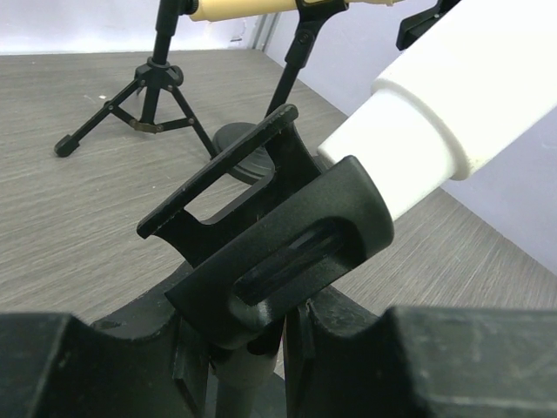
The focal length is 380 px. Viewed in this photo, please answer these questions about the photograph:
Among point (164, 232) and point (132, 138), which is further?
point (132, 138)

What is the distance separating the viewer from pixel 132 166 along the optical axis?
0.38m

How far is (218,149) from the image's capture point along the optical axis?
43.4 cm

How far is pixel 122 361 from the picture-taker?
1.78 inches

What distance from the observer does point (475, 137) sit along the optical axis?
79 millimetres

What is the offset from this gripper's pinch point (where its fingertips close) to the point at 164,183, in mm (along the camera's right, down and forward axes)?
(-104, -45, 229)

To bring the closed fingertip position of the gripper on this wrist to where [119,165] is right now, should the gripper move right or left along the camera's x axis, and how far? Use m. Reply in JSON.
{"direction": "left", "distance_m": 0.148}

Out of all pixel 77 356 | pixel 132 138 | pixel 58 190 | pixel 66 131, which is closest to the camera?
pixel 77 356

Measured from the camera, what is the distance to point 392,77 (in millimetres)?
83

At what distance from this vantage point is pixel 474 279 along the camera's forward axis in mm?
469

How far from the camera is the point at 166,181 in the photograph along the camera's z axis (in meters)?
0.38

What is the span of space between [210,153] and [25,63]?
0.25 metres

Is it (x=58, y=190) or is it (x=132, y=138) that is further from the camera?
(x=132, y=138)

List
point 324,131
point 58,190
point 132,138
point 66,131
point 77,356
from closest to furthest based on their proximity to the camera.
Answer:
point 77,356
point 58,190
point 66,131
point 132,138
point 324,131

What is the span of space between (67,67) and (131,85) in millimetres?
167

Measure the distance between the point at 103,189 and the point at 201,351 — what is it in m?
0.29

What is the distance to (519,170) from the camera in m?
0.57

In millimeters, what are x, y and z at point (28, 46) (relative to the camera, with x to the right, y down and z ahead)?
(-331, -215, 471)

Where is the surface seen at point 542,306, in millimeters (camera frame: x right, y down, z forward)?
(325, 121, 483)

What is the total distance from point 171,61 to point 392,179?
0.57 m

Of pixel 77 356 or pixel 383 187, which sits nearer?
pixel 77 356

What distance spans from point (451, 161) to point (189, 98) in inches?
19.01

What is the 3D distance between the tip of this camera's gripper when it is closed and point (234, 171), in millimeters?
283

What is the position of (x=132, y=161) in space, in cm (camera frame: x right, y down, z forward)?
(-15.2, -4.9, 38.2)

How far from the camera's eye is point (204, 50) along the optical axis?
648mm

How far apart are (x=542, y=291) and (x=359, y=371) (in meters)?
0.58

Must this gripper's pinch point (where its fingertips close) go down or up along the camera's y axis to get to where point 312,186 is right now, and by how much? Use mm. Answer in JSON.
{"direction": "up", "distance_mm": 23}
